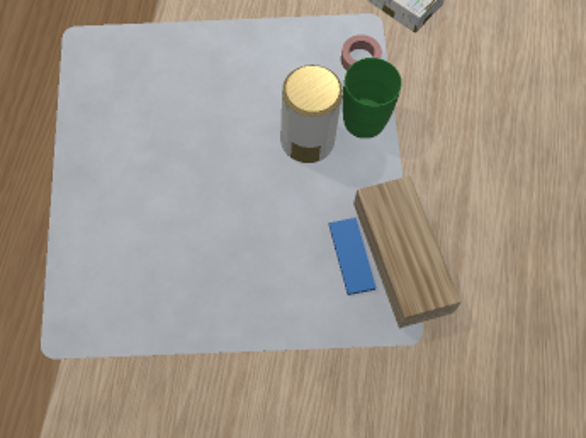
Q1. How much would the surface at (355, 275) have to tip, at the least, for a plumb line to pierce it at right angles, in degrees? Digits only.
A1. 0

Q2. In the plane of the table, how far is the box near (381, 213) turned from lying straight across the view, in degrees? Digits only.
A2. 73

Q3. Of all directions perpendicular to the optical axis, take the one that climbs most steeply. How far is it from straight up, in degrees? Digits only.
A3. 67

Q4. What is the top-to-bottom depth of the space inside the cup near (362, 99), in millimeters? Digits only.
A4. 83

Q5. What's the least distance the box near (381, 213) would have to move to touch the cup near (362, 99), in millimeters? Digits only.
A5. 72

